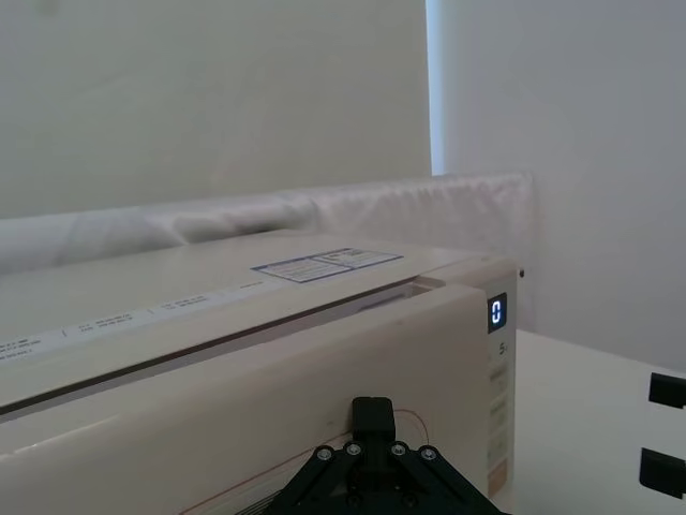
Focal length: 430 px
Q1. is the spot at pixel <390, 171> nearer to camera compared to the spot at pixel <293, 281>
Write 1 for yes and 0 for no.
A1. 0

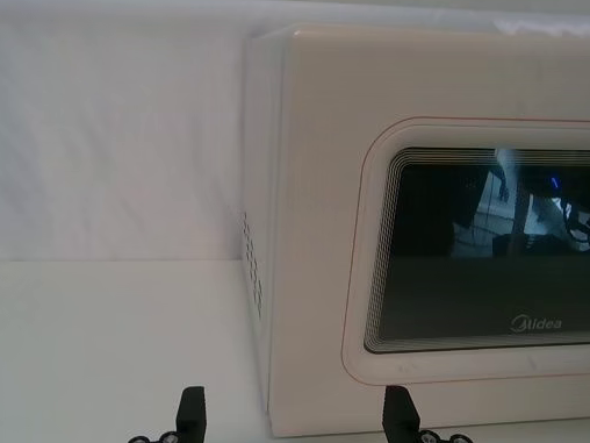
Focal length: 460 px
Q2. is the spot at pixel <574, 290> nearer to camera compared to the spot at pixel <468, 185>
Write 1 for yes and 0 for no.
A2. 0

